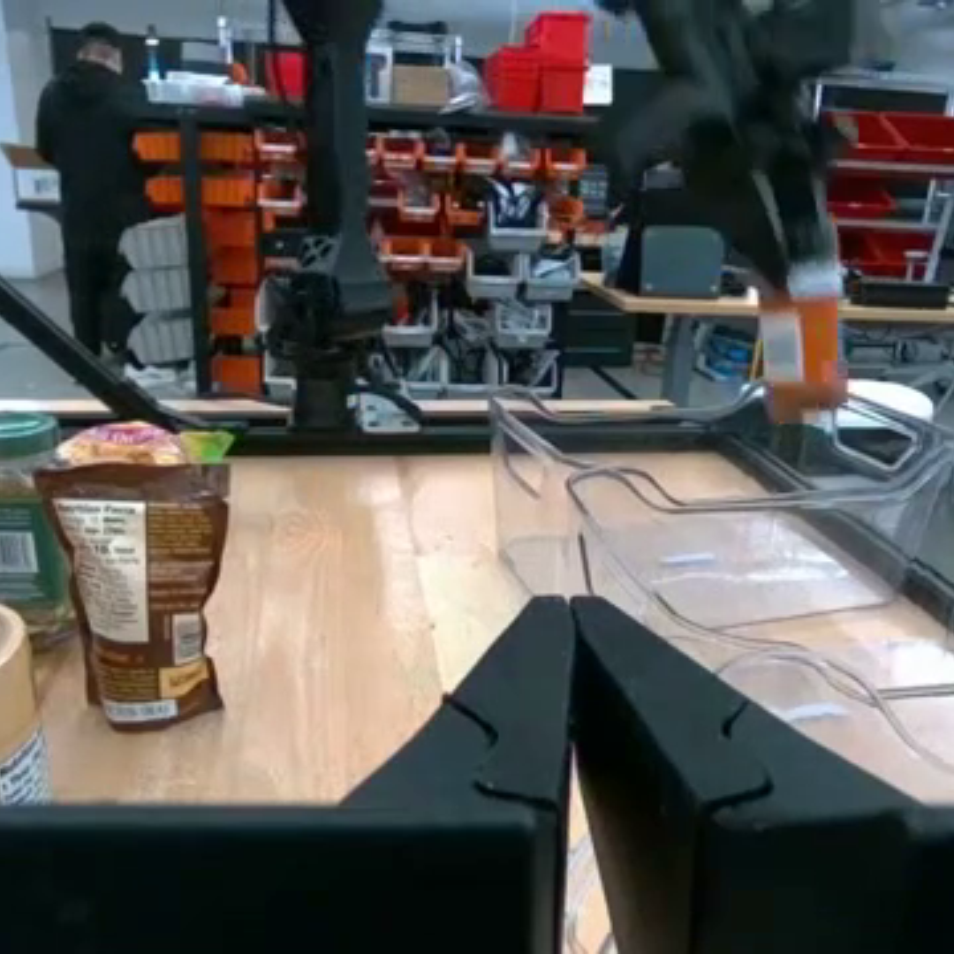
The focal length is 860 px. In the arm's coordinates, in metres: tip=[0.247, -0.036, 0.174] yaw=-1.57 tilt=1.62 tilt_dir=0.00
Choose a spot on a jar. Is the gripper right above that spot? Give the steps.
Jar: at (798, 337)
Spot straight below the gripper: below the image
Gap right in the image ≈ 0.166 m
Gap up in the image ≈ 0.379 m
Image right, in the arm's axes = (cos(yaw), sin(yaw)) = (cos(-1.57), sin(-1.57)) = (0.001, -1.000)
Image up, in the arm's axes = (-sin(yaw), cos(yaw)) = (1.000, 0.001)
Move = gap right × image right + gap up × image up = 0.166 × (0.001, -1.000) + 0.379 × (1.000, 0.001) = (0.379, -0.166) m
New position = tip + move = (0.247, -0.036) + (0.379, -0.166) = (0.626, -0.202) m
Length of the move = √(0.379² + (-0.166)²) = 0.414 m
Lined up (within 0.02 m)? 0.414 ≥ 0.02, so no
